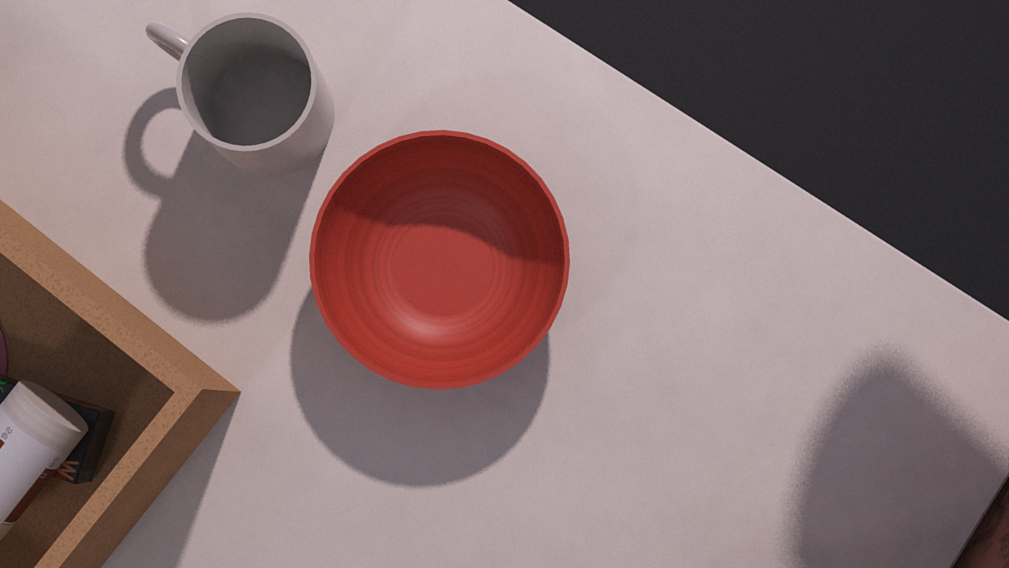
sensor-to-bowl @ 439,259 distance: 0.928 m
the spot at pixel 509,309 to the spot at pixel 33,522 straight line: 0.312 m
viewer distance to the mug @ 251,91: 0.937 m
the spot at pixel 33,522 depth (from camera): 0.917 m
